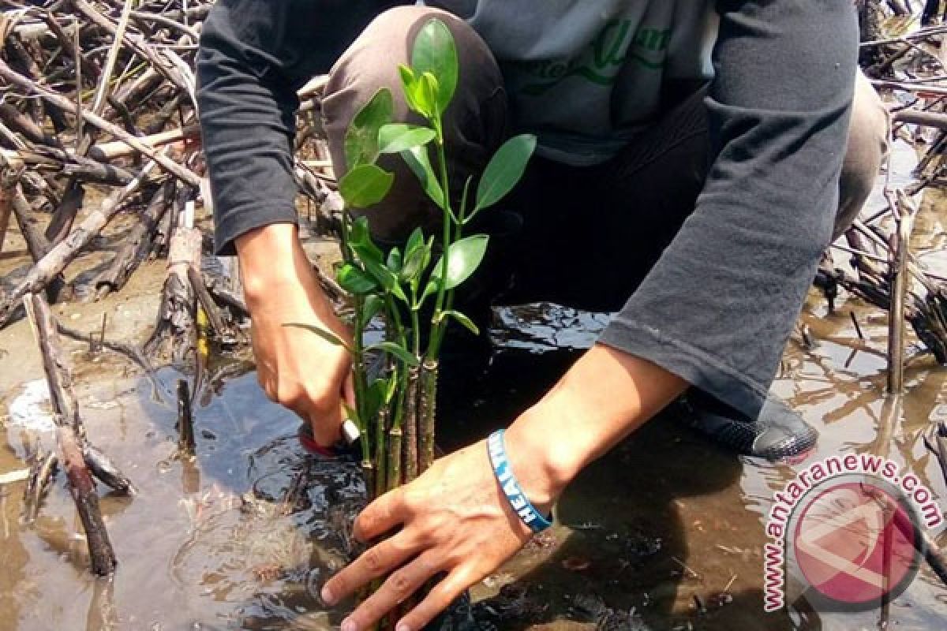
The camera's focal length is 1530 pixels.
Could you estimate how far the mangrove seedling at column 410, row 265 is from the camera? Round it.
43 inches
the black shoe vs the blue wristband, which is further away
the black shoe
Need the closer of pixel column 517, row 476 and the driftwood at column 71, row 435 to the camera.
pixel column 517, row 476
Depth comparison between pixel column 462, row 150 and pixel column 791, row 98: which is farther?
pixel column 462, row 150
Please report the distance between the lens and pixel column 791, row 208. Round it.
42 inches
